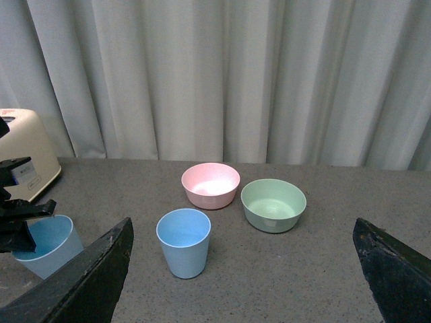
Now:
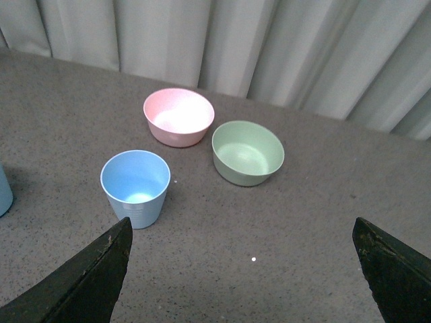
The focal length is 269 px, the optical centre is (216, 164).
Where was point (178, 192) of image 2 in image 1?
[218, 245]
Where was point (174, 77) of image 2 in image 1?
[202, 156]
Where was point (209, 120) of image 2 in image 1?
[236, 182]
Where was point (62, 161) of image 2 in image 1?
hidden
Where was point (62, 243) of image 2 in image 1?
[127, 296]
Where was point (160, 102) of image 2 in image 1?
[194, 175]
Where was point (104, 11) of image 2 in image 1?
[145, 117]
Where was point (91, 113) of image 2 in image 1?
[140, 193]
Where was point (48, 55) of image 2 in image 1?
[104, 157]
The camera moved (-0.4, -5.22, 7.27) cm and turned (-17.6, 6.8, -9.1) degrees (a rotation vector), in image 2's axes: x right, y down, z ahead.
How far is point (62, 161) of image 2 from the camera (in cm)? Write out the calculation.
In image 1: hidden, so can't triangulate
Estimated depth ~ 39.6 cm
